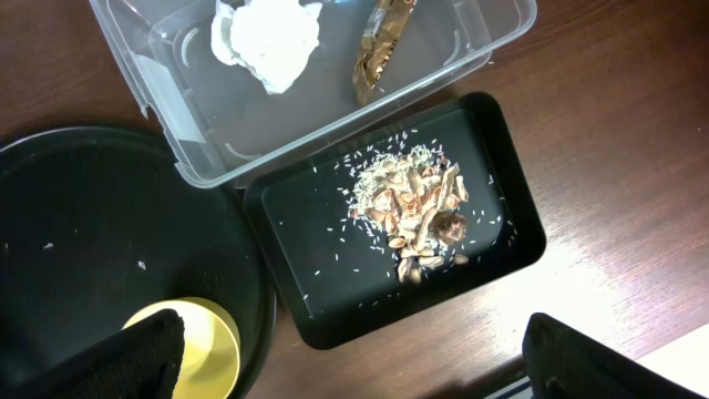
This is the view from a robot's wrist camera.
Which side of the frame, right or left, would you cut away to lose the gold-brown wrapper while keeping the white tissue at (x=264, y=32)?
right

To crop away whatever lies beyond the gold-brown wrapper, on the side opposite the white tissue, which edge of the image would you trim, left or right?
right

